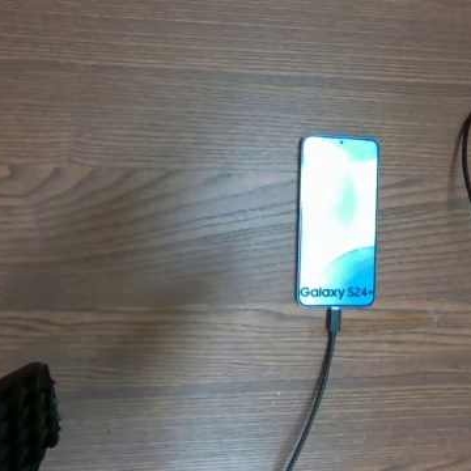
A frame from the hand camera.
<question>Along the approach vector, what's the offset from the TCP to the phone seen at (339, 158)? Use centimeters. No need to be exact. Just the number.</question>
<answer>31</answer>
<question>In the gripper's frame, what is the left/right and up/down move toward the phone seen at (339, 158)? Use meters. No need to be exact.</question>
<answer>right 0.07 and down 0.04</answer>
